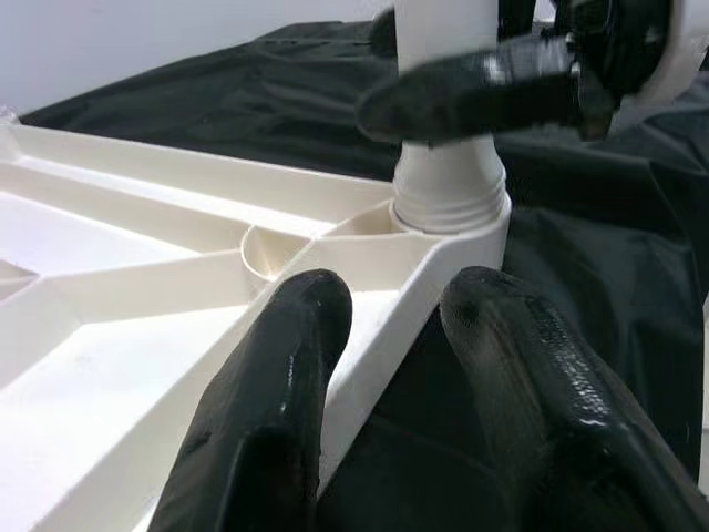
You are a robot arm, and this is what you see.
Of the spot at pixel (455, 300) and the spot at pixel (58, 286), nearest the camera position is the spot at pixel (455, 300).
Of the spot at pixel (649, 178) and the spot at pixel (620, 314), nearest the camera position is the spot at pixel (620, 314).
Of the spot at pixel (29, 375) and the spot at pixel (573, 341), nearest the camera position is the spot at pixel (573, 341).
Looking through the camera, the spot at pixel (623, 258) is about 220 millimetres away.
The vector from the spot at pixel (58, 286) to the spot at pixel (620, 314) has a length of 262 millimetres.
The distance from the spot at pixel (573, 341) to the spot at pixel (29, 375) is 233 millimetres.
